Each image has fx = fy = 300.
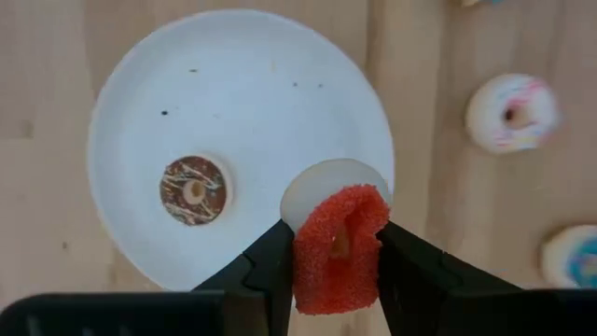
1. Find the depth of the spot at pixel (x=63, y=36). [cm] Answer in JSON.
{"answer_cm": 19.7}
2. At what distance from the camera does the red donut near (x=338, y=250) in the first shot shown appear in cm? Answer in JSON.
{"answer_cm": 9.3}
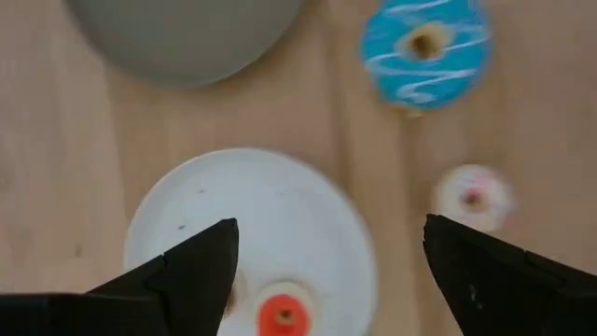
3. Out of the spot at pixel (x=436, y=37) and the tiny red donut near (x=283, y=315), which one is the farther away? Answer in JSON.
{"answer": "tiny red donut near (x=283, y=315)"}
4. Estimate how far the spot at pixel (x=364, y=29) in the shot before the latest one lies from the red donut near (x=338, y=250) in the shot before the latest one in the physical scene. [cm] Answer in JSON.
{"answer_cm": 15.4}
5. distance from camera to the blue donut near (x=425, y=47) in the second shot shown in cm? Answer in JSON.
{"answer_cm": 19.9}
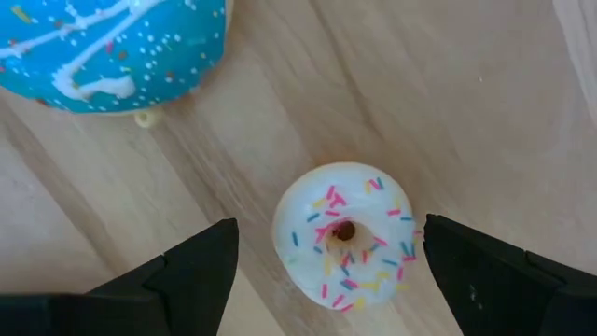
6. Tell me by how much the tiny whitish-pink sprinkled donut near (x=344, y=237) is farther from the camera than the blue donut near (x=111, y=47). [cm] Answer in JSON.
{"answer_cm": 3.7}
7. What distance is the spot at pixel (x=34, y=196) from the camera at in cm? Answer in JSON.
{"answer_cm": 11.4}
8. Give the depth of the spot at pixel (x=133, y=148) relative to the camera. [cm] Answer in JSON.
{"answer_cm": 11.0}
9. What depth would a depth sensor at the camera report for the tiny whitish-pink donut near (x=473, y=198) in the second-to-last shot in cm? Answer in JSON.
{"answer_cm": 21.8}
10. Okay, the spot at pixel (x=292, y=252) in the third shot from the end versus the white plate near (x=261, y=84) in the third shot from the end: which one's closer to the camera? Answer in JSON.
{"answer": "spot at pixel (x=292, y=252) in the third shot from the end"}
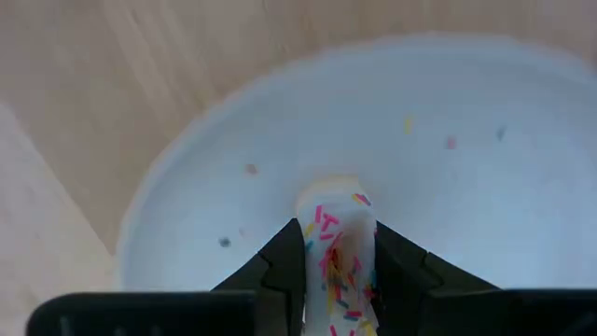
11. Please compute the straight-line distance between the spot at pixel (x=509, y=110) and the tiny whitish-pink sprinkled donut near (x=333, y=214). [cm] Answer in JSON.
{"answer_cm": 6.4}
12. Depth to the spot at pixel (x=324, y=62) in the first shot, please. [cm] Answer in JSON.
{"answer_cm": 18.6}
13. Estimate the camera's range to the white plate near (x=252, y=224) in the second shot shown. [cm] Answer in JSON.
{"answer_cm": 24.3}
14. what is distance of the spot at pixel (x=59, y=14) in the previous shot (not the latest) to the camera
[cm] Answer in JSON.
{"answer_cm": 7.3}
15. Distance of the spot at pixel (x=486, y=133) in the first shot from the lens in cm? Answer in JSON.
{"answer_cm": 18.5}
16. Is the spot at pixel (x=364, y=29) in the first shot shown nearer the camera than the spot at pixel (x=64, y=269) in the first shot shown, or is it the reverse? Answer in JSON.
{"answer": "spot at pixel (x=364, y=29) in the first shot shown"}
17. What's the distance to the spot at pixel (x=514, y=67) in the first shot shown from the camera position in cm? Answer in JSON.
{"answer_cm": 19.4}
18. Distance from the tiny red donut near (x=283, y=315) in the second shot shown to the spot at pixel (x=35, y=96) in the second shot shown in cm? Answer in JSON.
{"answer_cm": 28.2}
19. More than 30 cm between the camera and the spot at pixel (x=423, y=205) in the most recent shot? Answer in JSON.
{"answer": false}
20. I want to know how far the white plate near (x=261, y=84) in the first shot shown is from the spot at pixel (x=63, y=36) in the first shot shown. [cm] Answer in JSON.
{"answer_cm": 13.6}
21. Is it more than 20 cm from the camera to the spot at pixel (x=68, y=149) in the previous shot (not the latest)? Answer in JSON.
{"answer": false}
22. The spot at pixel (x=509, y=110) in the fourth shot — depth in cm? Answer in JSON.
{"answer_cm": 9.3}
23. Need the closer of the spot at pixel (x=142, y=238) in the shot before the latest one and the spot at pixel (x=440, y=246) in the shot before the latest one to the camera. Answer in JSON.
{"answer": "spot at pixel (x=440, y=246) in the shot before the latest one"}
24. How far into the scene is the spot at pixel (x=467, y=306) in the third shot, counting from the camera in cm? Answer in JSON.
{"answer_cm": 8.2}
